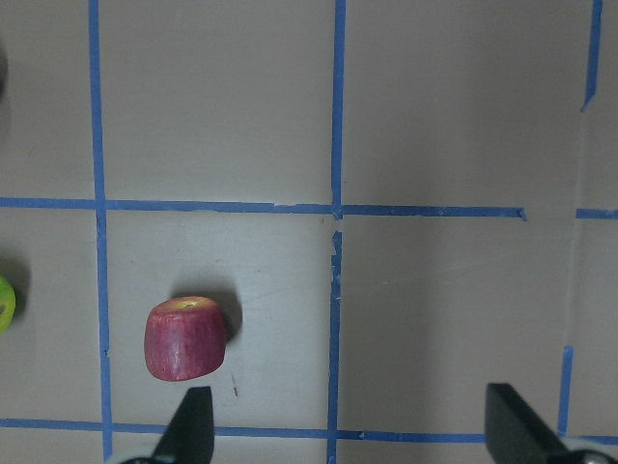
The red apple at x=185, y=328 sits 39.8 centimetres from the camera.
The camera sees the green apple at x=7, y=295 at a depth of 44.4 centimetres.
The width of the red apple at x=185, y=328 is 7.1 centimetres.
